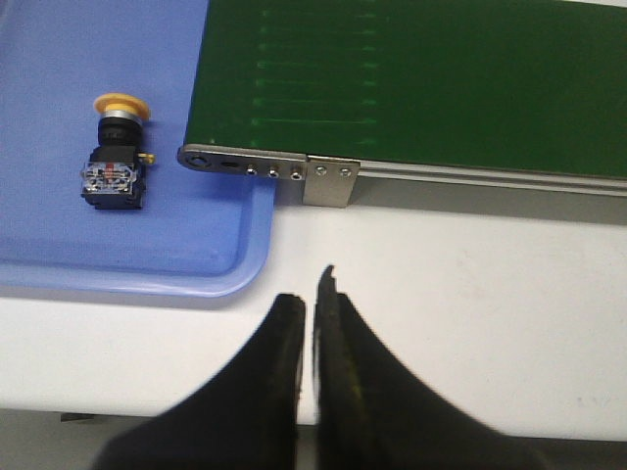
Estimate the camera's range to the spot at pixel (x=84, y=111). 377 millimeters
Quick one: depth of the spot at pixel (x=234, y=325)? 325 millimeters
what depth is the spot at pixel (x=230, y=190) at 362 millimeters
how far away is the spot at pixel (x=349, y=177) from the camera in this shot 319 millimeters
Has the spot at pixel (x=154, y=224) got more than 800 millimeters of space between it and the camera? no
